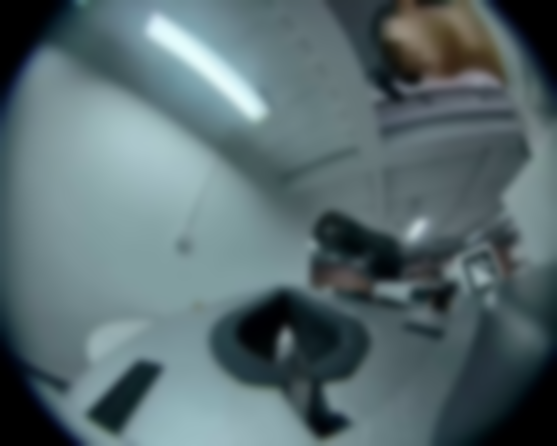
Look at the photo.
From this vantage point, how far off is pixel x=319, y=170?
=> 1.6 meters.
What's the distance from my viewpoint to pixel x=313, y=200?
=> The depth is 2.4 meters.
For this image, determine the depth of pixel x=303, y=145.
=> The depth is 1.4 meters.
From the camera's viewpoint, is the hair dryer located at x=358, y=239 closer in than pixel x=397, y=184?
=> yep
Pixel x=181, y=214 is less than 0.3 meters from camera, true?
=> nope
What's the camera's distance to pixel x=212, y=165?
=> About 1.0 meters.
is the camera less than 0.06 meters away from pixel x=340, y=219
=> nope
